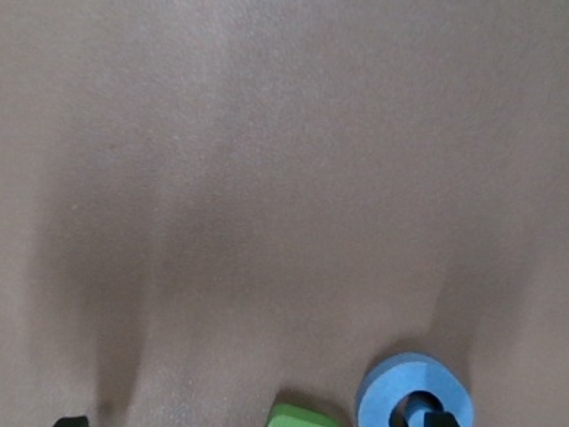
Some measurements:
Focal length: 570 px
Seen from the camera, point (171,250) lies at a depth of 6.2 inches.
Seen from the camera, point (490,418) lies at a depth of 6.5 inches.
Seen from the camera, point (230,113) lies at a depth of 6.1 inches.
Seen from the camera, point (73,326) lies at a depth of 6.3 inches.
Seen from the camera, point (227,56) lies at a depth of 6.0 inches.
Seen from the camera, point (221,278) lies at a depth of 6.2 inches.
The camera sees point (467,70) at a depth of 6.0 inches.
